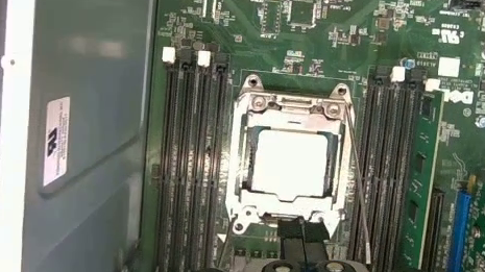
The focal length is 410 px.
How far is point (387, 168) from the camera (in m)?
0.267
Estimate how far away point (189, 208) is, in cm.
26.4
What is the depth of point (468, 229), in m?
0.258
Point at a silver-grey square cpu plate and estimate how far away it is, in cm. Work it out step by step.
Position in the image: (292, 162)
Opposite edges: (254, 163), (326, 168)
Size in pixels = √((326 − 254)² + (168 − 163)²) = 72 px
Actual size ≈ 4.6 cm
Distance = focal length × actual size ÷ size in pixels = 410 × 4.6 ÷ 72 = 26.2 cm
